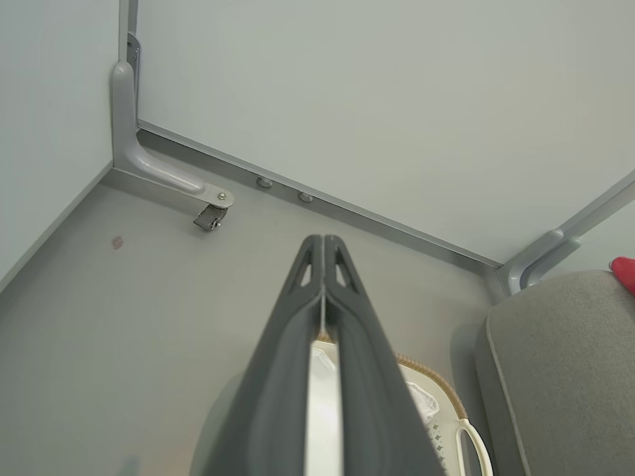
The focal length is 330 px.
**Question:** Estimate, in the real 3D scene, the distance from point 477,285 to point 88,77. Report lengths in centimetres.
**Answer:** Roughly 93cm.

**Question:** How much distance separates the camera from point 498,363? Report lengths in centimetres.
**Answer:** 56cm from the camera.

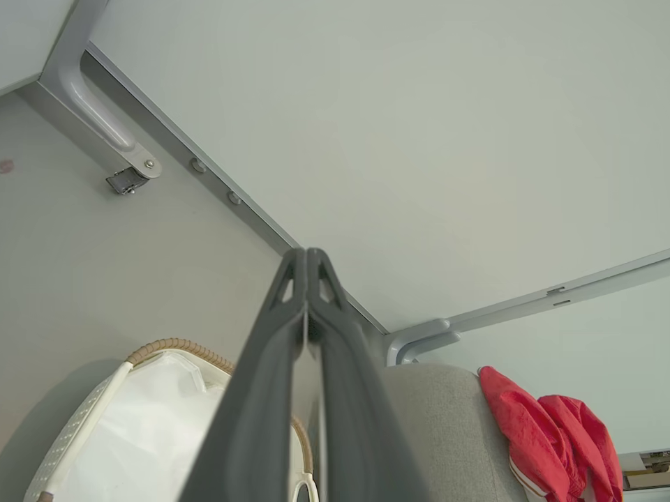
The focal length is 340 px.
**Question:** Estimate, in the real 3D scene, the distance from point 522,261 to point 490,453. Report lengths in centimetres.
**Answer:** Roughly 39cm.

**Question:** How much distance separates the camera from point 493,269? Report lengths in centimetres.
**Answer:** 77cm from the camera.

